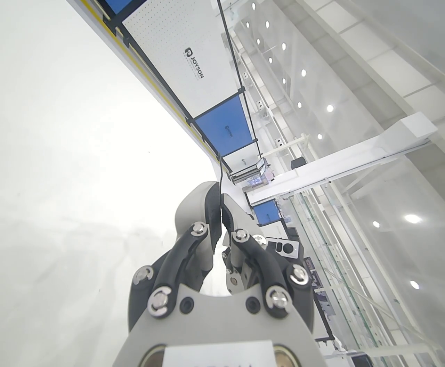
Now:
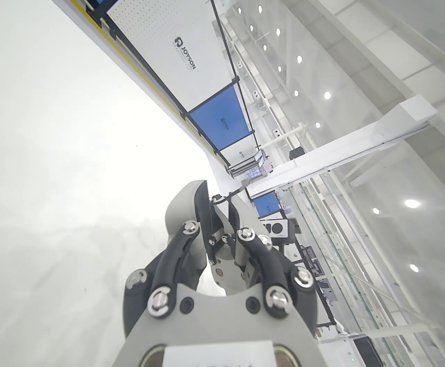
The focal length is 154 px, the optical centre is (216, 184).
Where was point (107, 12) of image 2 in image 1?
[123, 22]
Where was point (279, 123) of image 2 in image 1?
[282, 133]
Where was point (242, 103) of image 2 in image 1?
[246, 111]
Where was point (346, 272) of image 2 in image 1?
[344, 285]
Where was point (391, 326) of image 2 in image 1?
[391, 345]
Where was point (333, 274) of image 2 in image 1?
[332, 287]
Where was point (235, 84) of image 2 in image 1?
[241, 94]
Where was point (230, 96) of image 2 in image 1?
[235, 105]
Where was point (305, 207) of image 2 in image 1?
[305, 217]
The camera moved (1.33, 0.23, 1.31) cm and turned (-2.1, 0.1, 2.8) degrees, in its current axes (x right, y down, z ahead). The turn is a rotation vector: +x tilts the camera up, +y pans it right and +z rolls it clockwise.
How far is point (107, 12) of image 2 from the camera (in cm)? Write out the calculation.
Same point in image 1: (123, 22)
Lens distortion: small
Corrected for the turn = (123, 22) rotated by (2.1, -0.1, -2.8) degrees = (111, 14)
Disparity in x = 111 - 107 = 4 px, too small to triangulate
Estimated depth ≈ 114.9 cm
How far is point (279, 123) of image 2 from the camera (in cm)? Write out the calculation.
Same point in image 1: (282, 133)
Lens distortion: small
Corrected for the turn = (282, 133) rotated by (2.1, -0.1, -2.8) degrees = (280, 123)
Disparity in x = 280 - 279 = 1 px, too small to triangulate
Estimated depth ≈ 446.2 cm
